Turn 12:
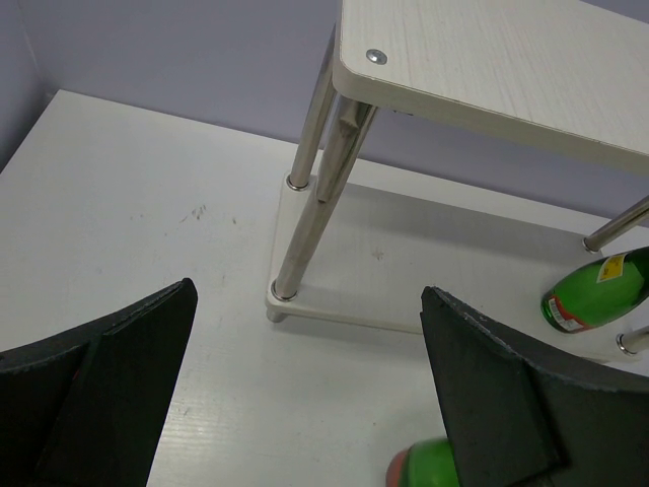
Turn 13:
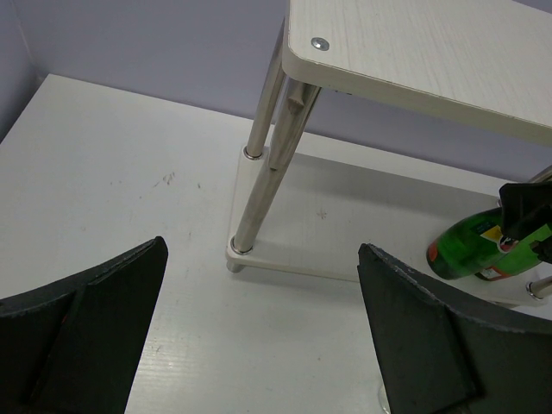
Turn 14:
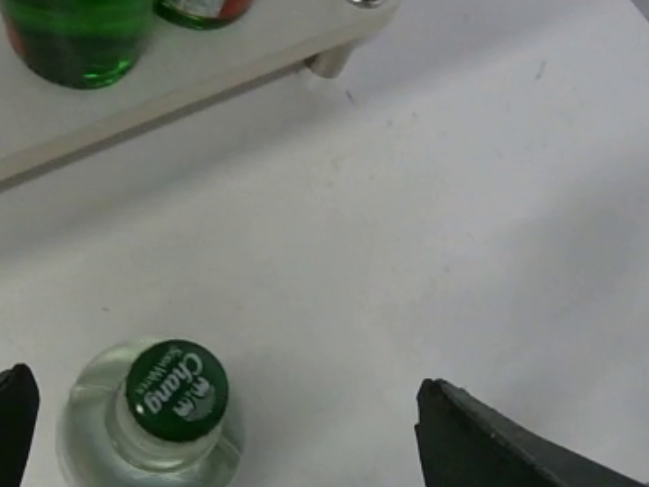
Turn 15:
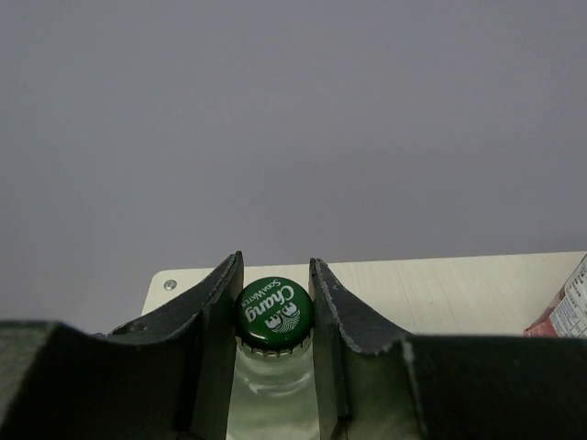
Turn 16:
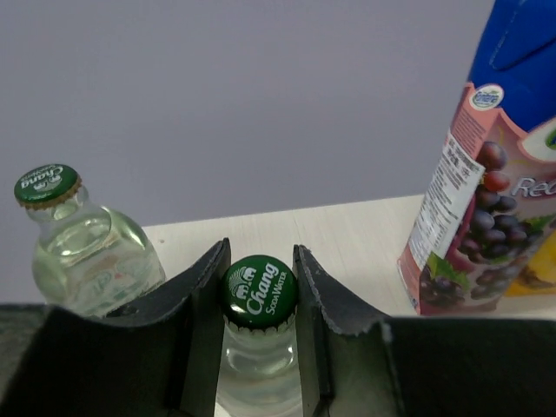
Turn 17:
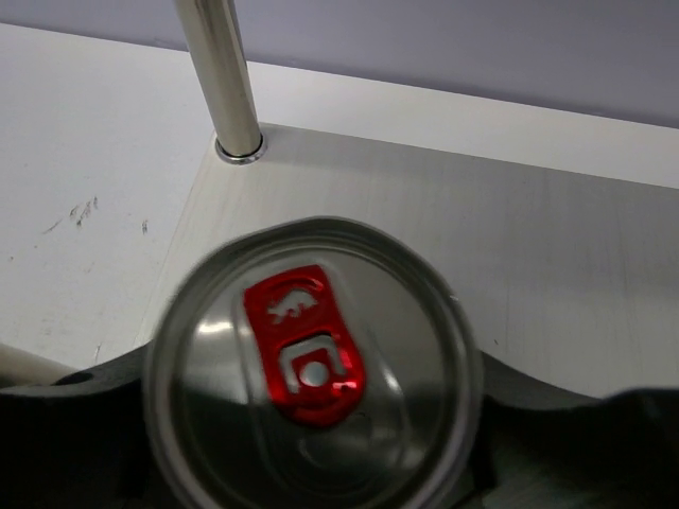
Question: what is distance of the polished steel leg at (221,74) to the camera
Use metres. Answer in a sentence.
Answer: The distance from the camera to the polished steel leg at (221,74) is 0.193 m.

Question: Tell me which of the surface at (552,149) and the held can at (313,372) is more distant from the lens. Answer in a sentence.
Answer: From the camera's viewpoint, the farther of the surface at (552,149) and the held can at (313,372) is the surface at (552,149).

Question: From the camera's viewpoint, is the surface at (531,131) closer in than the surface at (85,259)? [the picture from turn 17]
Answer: Nope

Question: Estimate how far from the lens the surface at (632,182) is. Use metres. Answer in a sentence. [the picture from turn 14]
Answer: The camera sees the surface at (632,182) at a depth of 0.496 m.

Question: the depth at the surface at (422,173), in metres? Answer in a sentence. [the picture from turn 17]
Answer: The surface at (422,173) is at a depth of 0.244 m.

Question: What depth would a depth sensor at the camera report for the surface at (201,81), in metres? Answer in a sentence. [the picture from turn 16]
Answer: The range from the camera to the surface at (201,81) is 0.382 m.

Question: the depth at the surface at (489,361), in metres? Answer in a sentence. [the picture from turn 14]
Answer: The camera is separated from the surface at (489,361) by 0.403 m.

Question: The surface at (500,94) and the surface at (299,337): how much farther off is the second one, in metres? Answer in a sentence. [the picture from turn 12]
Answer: The distance from the camera to the surface at (299,337) minus the distance to the surface at (500,94) comes out to 0.263 m.

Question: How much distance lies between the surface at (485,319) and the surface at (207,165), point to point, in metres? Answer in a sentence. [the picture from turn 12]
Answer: The distance separating the surface at (485,319) and the surface at (207,165) is roughly 0.541 m.

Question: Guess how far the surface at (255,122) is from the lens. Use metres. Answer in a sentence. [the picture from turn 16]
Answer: The depth at the surface at (255,122) is 0.432 m.

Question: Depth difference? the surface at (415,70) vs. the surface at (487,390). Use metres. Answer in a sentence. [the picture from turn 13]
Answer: Depth-wise, the surface at (415,70) exceeds the surface at (487,390) by 0.154 m.

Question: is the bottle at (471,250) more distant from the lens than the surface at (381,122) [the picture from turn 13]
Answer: Nope

